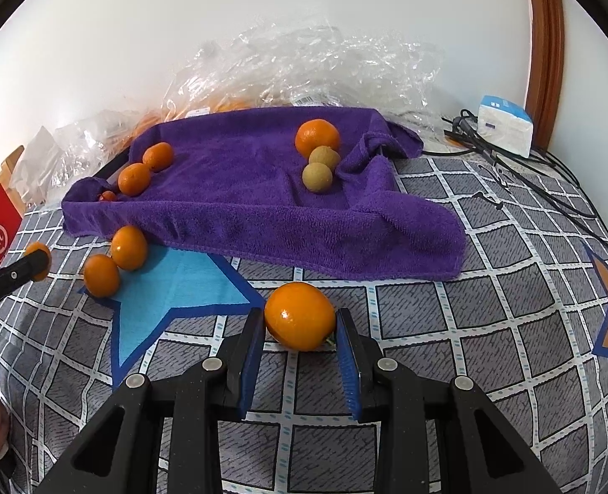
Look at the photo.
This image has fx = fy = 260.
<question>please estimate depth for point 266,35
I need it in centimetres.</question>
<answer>32.1 centimetres</answer>
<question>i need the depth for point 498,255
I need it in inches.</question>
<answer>5.7 inches</answer>
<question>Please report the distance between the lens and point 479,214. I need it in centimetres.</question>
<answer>17.0 centimetres</answer>
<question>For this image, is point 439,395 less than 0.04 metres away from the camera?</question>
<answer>no</answer>
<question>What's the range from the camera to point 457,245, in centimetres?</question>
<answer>13.5 centimetres</answer>
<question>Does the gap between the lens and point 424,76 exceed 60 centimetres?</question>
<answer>no</answer>
